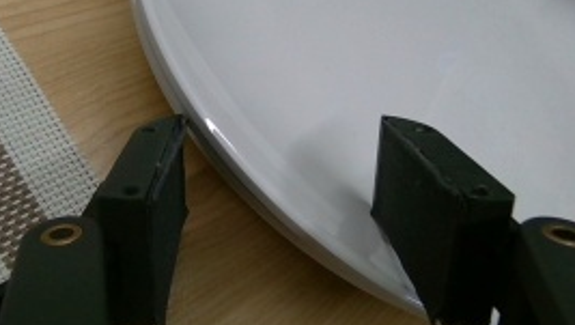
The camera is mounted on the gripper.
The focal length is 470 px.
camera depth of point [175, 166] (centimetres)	8.1
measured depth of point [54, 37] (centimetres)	12.2
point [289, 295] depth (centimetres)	11.7
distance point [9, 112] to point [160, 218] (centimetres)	6.2
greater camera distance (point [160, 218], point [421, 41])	point [421, 41]
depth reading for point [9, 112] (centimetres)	10.6
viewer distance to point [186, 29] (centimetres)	11.3
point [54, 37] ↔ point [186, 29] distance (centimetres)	4.0
